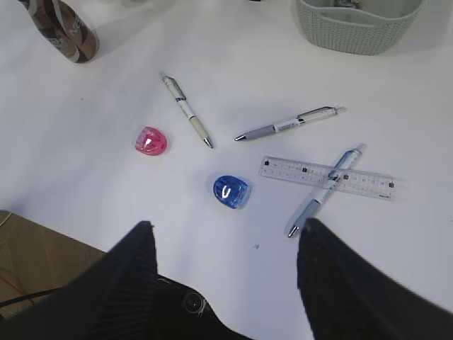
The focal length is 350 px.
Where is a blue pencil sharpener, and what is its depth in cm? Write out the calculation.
Location: (230, 189)
Edges: (214, 183), (246, 199)
Span in the image = √((246 - 214)² + (199 - 183)²) = 36 px
Real span ≈ 4.6 cm
Depth = focal length × real span / span in the image = 350 × 4.6 / 36 = 44.7 cm
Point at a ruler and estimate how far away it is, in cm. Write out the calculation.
Location: (364, 183)
Edges: (261, 165), (394, 188)
Span in the image = √((394 - 261)² + (188 - 165)²) = 135 px
Real span ≈ 16.1 cm
Depth = focal length × real span / span in the image = 350 × 16.1 / 135 = 41.7 cm
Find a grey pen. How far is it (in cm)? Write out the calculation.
Location: (324, 112)
Edges: (235, 140), (340, 107)
Span in the image = √((340 - 235)² + (140 - 107)²) = 110 px
Real span ≈ 14.5 cm
Depth = focal length × real span / span in the image = 350 × 14.5 / 110 = 46.1 cm
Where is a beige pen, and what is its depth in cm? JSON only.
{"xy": [175, 90], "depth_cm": 50.9}
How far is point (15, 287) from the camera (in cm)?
127.1
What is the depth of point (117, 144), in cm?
51.1
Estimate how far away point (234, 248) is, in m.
0.431
